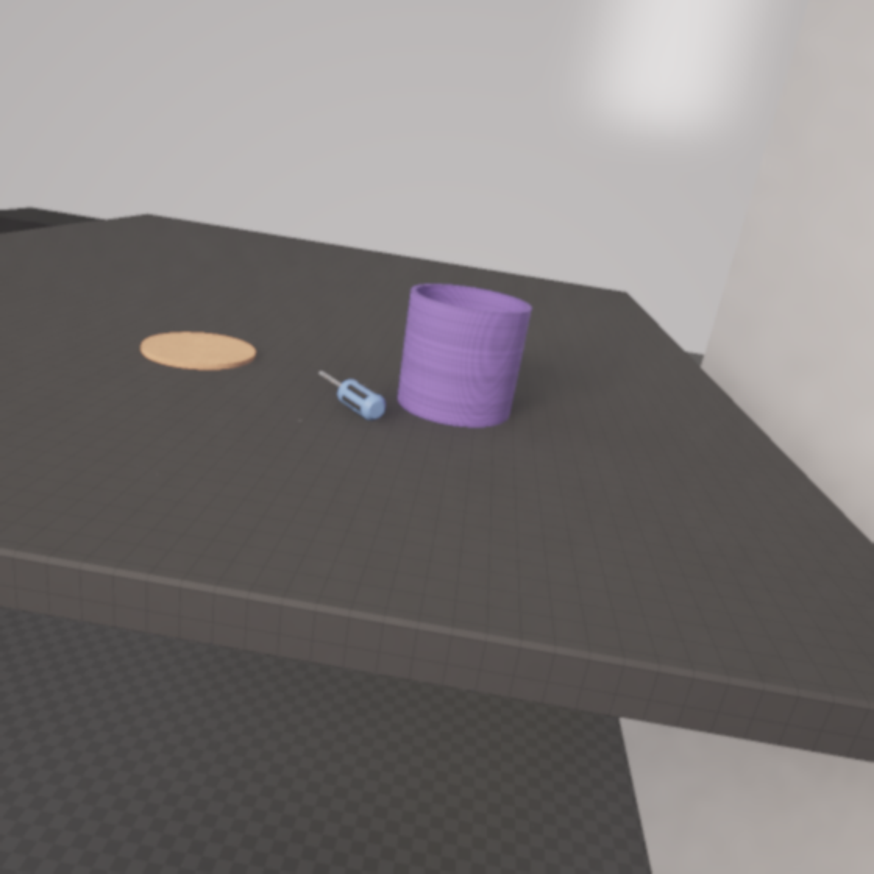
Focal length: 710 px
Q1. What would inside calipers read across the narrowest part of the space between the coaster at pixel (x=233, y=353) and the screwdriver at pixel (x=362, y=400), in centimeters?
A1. 6.8

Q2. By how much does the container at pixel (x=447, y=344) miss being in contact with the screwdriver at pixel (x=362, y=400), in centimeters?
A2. 2.8

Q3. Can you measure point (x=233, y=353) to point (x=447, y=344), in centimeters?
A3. 19.4

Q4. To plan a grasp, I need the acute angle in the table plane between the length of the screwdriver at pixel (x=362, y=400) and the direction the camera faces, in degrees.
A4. 40

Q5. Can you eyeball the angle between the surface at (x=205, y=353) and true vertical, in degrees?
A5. 90

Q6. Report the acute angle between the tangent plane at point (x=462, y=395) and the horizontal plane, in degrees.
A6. 89

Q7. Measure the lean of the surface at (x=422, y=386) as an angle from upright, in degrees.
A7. 1

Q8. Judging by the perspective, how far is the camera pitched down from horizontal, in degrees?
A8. 21

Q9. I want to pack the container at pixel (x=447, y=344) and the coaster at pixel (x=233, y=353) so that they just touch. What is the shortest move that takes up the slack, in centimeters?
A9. 12.7

